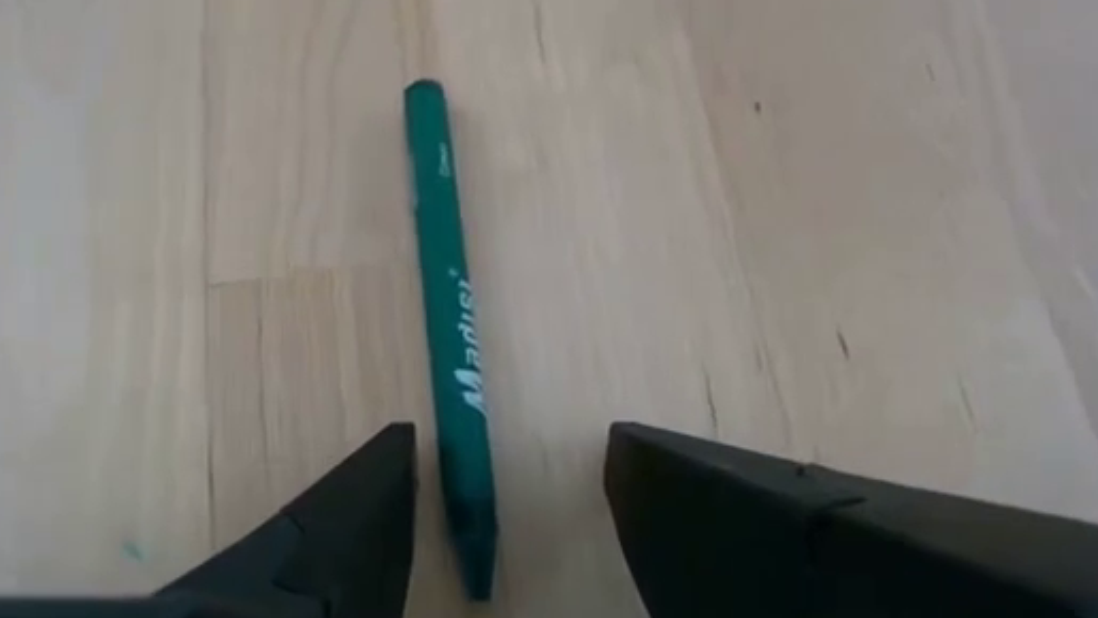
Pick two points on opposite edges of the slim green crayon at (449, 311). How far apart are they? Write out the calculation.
True span ≈ 8.8 cm
Opposite edges: (425, 79), (480, 598)
Apparent span = √((480 − 425)² + (598 − 79)²) = 522 px
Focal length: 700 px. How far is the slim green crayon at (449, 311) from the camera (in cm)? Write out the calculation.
Depth = focal length × true span / apparent span = 700 × 8.8 / 522 = 11.8 cm
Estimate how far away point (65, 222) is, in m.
0.124
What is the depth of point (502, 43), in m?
0.128
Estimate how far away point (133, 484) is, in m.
0.111
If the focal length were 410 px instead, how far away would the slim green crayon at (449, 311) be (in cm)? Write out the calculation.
Depth = focal length × true span / apparent span = 410 × 8.8 / 522 = 6.9 cm
